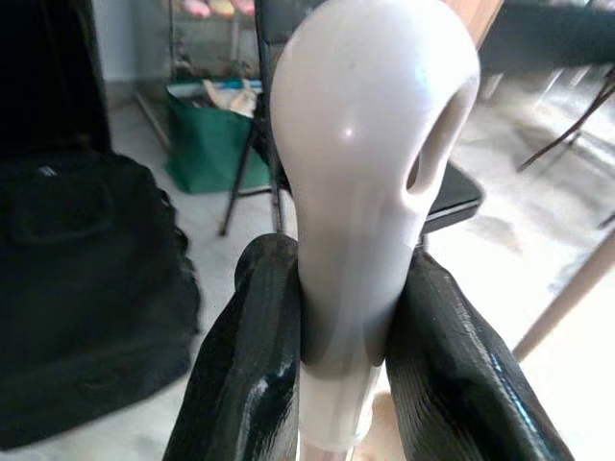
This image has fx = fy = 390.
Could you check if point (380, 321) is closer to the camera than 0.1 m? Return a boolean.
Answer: True
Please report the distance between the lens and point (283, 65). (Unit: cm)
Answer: 6.2 cm, roughly.
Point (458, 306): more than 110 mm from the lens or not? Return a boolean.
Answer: False
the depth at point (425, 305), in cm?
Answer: Maybe 6.7 cm.
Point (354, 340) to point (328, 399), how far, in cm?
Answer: 2.7 cm
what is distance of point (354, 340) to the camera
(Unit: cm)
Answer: 7.7 cm, roughly.
